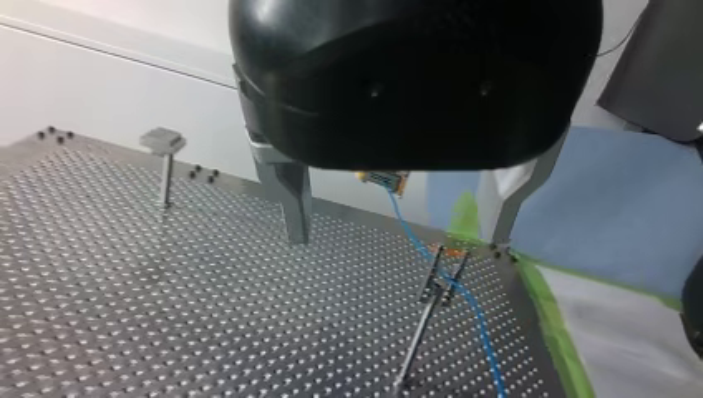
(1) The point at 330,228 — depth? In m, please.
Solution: 0.794
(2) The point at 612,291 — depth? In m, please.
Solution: 0.882
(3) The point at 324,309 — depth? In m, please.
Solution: 0.605
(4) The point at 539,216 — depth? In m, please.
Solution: 1.107
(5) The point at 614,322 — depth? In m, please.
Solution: 0.782
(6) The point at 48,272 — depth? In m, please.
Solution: 0.533
